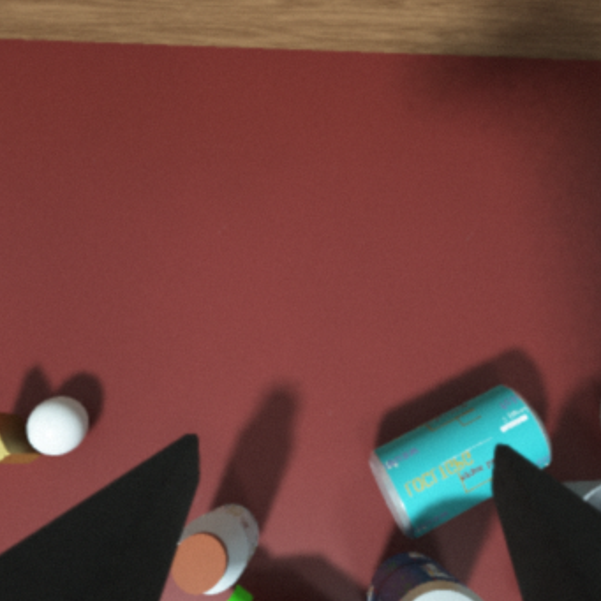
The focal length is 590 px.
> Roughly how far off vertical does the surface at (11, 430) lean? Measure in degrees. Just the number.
0
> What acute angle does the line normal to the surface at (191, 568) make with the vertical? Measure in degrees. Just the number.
0
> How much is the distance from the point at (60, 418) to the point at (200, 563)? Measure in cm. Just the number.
17.6
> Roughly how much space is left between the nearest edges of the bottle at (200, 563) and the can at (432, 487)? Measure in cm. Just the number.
9.6
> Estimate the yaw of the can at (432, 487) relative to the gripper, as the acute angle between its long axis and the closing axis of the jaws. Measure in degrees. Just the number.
28
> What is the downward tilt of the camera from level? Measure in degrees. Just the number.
75
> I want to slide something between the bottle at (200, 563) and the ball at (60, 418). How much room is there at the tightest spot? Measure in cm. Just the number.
11.2
